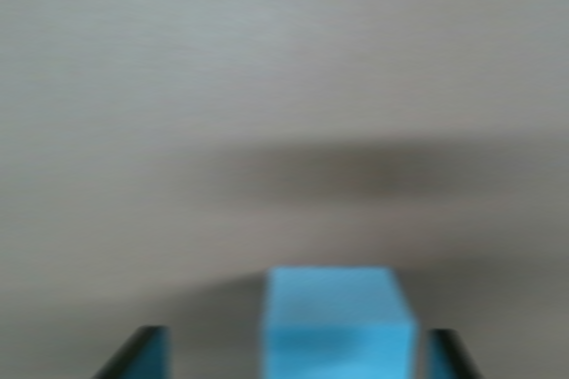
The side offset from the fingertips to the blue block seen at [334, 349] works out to 0.5 inches to the right.
